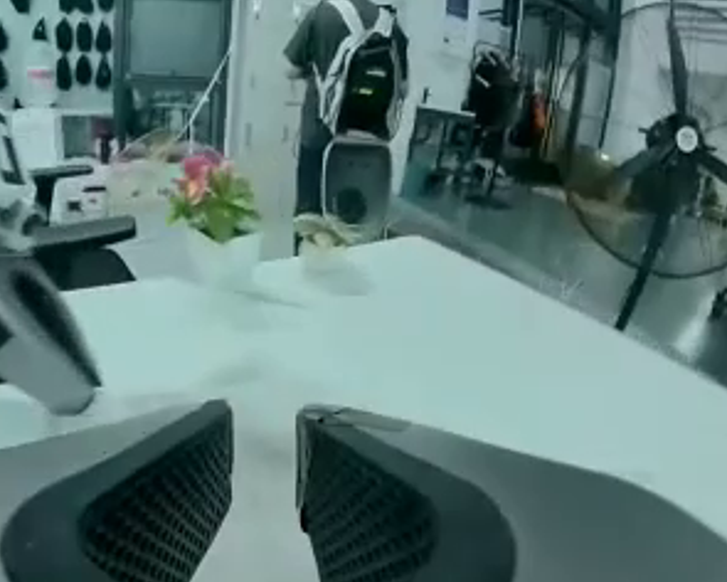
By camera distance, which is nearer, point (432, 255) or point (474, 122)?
point (432, 255)

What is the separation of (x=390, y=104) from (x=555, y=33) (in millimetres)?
4365

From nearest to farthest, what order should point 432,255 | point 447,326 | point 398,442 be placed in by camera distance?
point 398,442, point 447,326, point 432,255

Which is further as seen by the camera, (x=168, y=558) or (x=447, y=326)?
(x=447, y=326)

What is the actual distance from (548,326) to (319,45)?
1429mm

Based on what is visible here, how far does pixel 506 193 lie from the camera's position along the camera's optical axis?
410.6cm

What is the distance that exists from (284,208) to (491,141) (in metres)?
2.503

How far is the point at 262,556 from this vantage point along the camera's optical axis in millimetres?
180

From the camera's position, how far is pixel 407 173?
10.148ft

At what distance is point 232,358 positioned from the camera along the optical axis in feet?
1.027

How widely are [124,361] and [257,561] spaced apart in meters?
0.190

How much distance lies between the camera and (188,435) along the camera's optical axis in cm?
8.8

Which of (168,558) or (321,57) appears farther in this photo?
(321,57)

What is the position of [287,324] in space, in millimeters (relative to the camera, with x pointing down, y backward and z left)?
(35, -377, 76)

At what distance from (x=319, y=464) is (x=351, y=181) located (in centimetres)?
150.8

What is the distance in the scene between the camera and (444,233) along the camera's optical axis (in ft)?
8.528

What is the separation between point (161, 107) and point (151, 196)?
859mm

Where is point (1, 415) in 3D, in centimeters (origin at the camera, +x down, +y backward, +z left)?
(10.0, -18.0, 23.9)

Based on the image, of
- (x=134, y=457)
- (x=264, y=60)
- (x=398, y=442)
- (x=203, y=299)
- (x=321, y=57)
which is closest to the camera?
(x=134, y=457)

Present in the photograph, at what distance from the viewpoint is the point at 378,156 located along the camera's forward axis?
1522 millimetres

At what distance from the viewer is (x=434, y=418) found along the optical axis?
0.309 m

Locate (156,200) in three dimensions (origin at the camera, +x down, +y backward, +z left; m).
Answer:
(-0.627, -2.347, 1.481)

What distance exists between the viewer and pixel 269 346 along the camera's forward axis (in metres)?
0.340
